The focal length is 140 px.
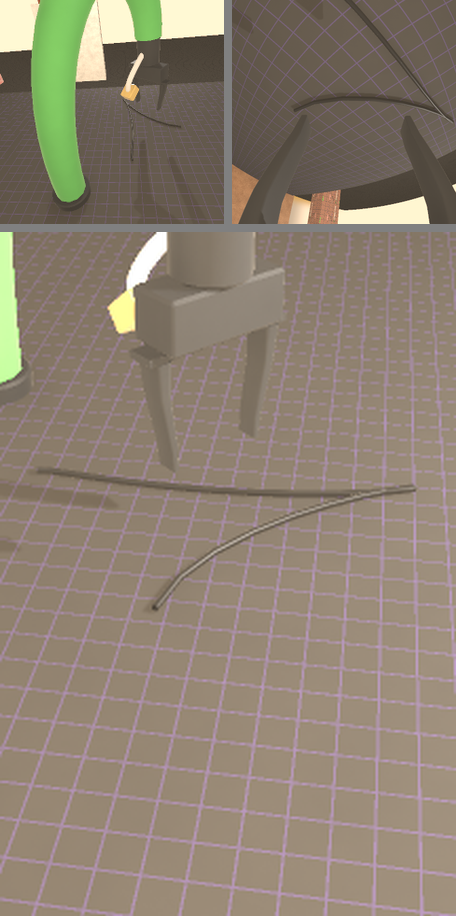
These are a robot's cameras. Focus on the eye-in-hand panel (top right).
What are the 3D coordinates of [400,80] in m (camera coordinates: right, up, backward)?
(0.072, 0.041, -0.162)

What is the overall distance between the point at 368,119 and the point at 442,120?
137 millimetres

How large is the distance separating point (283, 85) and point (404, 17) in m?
0.18

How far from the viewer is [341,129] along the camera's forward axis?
233 millimetres

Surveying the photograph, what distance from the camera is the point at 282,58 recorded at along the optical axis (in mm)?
156

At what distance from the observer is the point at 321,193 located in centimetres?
142.5

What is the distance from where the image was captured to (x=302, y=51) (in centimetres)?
15.0

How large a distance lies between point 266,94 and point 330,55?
0.414ft

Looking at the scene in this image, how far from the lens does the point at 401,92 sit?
0.571 feet

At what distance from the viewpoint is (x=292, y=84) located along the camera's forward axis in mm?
182

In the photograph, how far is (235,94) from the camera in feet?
0.66

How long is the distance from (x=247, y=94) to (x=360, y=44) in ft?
0.68

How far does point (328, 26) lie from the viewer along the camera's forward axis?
0.13m

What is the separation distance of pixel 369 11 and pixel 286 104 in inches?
6.97

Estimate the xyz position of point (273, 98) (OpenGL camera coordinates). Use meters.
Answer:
(-0.115, 0.022, -0.202)

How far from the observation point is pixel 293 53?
152 millimetres

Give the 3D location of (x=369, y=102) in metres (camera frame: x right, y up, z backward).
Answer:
(0.036, 0.014, -0.191)
